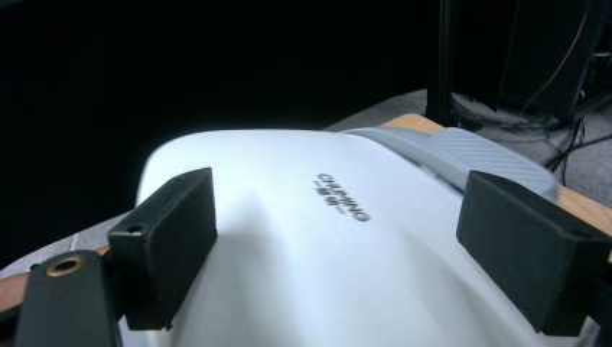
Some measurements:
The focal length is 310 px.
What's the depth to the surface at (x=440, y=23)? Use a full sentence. The estimated depth of the surface at (x=440, y=23) from the camera is 133.8 cm.
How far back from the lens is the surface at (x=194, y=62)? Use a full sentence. The z-distance from the camera to the surface at (x=194, y=62) is 110.8 cm.
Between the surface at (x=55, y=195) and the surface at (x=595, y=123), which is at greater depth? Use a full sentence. Of the surface at (x=55, y=195) and the surface at (x=595, y=123), the one with the larger depth is the surface at (x=595, y=123).
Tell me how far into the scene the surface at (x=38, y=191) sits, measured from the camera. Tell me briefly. The surface at (x=38, y=191) sits 109.1 cm from the camera.
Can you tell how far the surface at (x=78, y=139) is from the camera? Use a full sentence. Seen from the camera, the surface at (x=78, y=139) lies at a depth of 106.9 cm.
